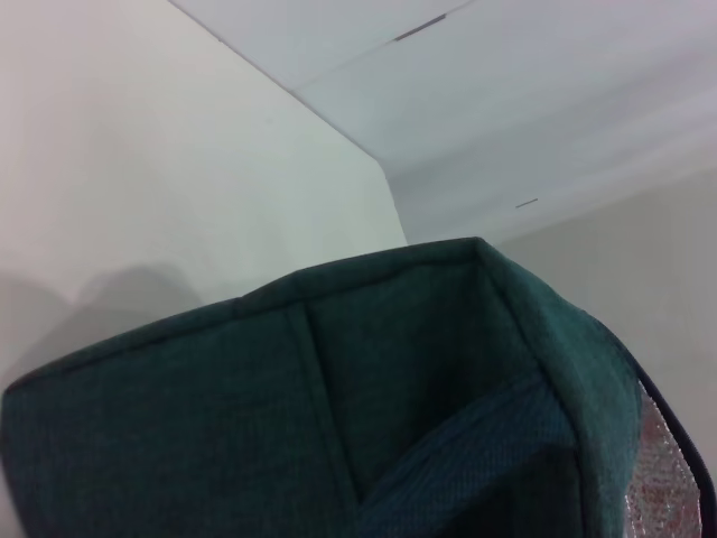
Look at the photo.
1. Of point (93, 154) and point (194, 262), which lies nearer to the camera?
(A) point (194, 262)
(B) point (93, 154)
B
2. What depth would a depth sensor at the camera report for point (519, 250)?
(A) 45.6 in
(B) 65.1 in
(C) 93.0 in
B
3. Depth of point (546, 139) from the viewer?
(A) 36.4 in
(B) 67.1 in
A
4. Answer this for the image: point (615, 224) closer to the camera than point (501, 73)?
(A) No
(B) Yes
A
